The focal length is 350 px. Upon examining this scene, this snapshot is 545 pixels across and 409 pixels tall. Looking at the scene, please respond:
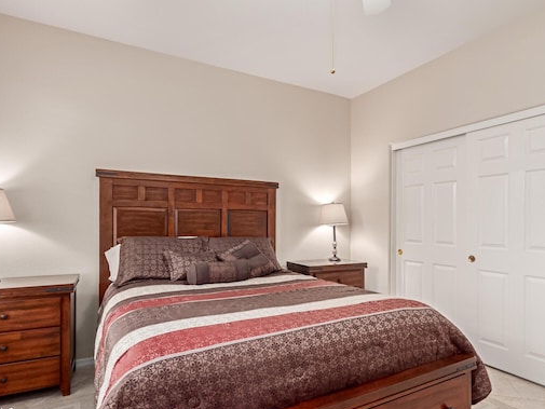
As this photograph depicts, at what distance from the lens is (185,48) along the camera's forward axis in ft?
10.6

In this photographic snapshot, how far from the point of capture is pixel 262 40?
10.0ft

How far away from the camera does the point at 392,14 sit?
2626 millimetres

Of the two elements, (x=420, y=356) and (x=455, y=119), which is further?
(x=455, y=119)

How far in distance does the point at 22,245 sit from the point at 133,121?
1.34 m

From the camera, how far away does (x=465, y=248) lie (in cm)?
310

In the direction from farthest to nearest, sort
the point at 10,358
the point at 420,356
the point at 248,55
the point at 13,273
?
the point at 248,55
the point at 13,273
the point at 10,358
the point at 420,356

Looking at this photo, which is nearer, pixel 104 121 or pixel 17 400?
pixel 17 400

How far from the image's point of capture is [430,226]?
11.4ft

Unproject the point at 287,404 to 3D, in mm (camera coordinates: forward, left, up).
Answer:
(1327, -59, -758)

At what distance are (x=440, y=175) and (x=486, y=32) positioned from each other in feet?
4.16

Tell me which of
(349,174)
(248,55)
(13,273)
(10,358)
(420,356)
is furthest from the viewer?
(349,174)

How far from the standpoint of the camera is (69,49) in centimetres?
298

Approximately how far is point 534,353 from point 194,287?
2.57 meters

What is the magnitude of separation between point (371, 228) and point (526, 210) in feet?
5.48

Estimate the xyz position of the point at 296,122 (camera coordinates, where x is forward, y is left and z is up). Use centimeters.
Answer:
(406, -28, 96)

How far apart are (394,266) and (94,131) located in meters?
3.28

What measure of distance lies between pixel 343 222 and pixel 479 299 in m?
1.49

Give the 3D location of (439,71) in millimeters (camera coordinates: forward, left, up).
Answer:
(3320, -1621, 1285)

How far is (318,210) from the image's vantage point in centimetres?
418

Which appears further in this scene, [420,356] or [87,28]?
[87,28]

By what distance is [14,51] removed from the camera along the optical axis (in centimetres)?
280

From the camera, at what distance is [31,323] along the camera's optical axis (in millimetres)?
2402
